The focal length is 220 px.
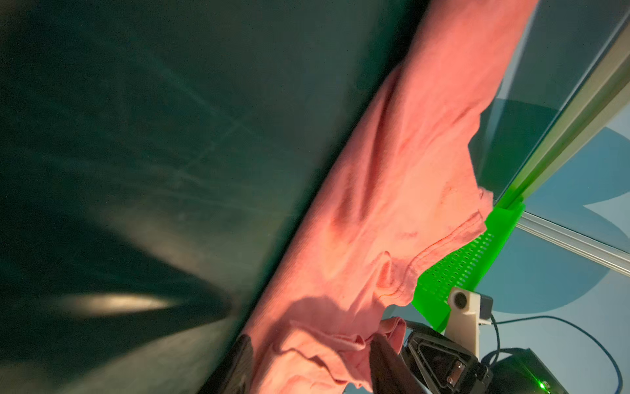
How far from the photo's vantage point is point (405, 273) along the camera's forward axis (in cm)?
22.7

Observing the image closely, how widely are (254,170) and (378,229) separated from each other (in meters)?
0.094

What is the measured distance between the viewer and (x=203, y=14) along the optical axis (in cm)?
4.3

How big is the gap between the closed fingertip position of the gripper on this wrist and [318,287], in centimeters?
2.8

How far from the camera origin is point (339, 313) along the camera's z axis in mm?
151

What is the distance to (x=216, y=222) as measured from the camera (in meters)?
0.068

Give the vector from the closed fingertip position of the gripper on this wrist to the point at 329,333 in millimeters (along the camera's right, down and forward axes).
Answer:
(12, 31, 55)

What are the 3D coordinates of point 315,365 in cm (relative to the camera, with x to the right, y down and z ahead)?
(0.2, 8.6, 12.6)

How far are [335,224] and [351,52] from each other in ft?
0.211

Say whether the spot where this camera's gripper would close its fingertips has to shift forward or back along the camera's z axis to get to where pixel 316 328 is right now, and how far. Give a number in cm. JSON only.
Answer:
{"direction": "forward", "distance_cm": 4.1}

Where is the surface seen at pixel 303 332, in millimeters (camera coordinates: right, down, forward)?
(-5, 63, 116)

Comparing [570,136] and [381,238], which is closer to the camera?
[381,238]

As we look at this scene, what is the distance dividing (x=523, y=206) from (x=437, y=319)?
20.4cm

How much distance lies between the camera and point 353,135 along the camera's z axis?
9.1cm

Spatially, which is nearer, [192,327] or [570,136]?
[192,327]

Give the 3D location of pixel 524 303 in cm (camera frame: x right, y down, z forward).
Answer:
(55.3, 24.0, 57.3)

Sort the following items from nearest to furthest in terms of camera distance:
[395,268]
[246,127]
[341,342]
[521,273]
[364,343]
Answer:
[246,127] < [341,342] < [364,343] < [395,268] < [521,273]

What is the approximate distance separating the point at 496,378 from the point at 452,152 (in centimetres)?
32.5

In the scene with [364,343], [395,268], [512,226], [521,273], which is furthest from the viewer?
[521,273]

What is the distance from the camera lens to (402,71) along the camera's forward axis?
8.0 centimetres

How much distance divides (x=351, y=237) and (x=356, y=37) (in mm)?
78

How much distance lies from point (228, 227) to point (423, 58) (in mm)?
86

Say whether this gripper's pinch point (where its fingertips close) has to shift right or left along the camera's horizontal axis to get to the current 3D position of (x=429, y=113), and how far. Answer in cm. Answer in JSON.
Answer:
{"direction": "right", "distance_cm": 5.2}

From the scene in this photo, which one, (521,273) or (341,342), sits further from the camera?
(521,273)

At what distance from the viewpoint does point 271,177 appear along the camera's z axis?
0.076 metres

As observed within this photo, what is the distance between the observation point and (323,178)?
0.098 m

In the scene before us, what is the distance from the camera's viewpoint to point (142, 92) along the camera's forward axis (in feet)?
0.138
